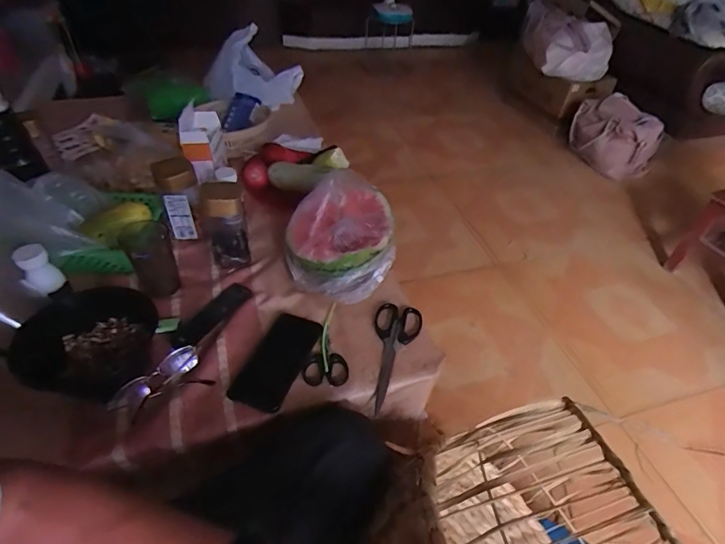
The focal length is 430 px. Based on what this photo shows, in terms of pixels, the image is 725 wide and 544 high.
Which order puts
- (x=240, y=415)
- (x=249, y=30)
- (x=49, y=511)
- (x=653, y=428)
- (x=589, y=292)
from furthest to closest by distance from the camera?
(x=589, y=292) > (x=249, y=30) > (x=653, y=428) > (x=240, y=415) > (x=49, y=511)

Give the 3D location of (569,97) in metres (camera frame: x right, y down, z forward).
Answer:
(0.965, -0.813, 1.995)

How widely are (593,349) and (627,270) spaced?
1.414ft

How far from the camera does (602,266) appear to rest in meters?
1.46

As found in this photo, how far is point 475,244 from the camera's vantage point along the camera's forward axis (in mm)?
1501

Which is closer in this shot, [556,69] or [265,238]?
[265,238]

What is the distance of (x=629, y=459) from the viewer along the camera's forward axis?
98.5 cm

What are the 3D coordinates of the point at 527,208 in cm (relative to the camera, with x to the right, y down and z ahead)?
(65.5, -25.1, 168.8)

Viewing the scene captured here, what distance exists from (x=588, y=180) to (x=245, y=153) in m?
1.55

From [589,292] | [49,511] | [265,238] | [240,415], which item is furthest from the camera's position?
[589,292]

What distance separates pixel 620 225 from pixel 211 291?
1.59 metres

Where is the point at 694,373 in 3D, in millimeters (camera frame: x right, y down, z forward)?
(887, 271, 1132)

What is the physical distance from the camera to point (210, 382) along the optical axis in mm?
584

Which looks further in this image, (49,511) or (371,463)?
(371,463)

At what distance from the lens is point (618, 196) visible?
1788mm

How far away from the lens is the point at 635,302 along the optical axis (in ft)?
4.37

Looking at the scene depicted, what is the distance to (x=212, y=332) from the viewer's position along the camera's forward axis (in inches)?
25.27

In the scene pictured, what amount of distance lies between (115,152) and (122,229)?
0.46m

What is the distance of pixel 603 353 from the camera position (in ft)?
3.90

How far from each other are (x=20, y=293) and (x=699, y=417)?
4.620 ft

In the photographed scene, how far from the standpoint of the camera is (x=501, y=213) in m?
1.65

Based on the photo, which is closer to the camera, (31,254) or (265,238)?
(31,254)

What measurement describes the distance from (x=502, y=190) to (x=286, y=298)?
131.6 centimetres
